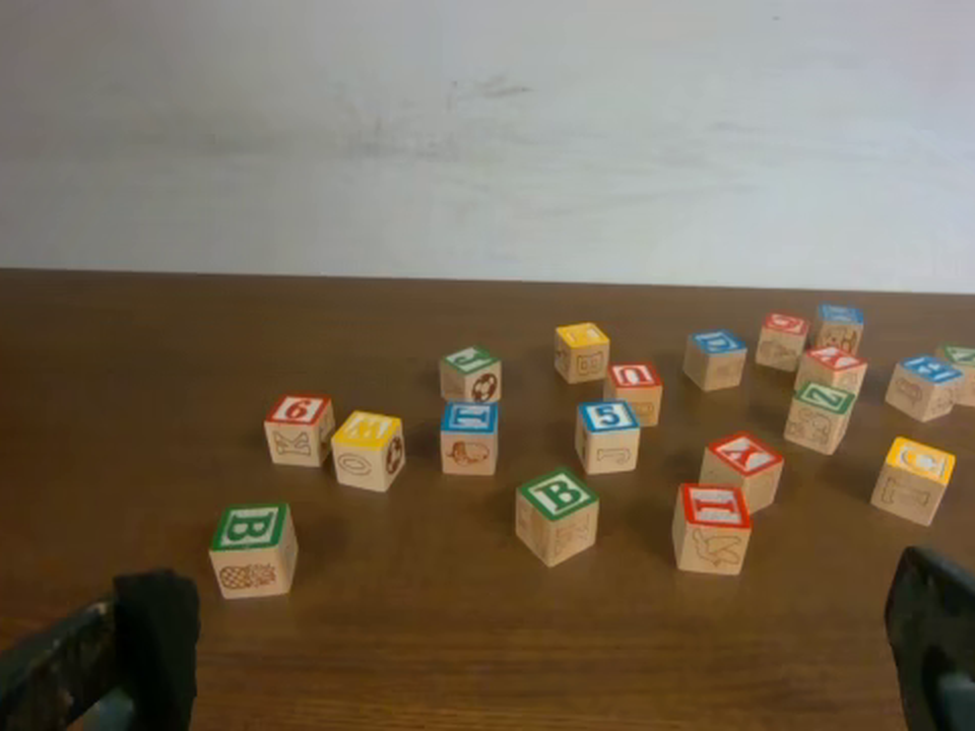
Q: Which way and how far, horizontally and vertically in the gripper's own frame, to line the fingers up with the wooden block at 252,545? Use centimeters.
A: left: 11.9 cm / down: 12.6 cm
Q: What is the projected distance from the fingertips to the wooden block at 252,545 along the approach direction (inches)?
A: 6.1 in
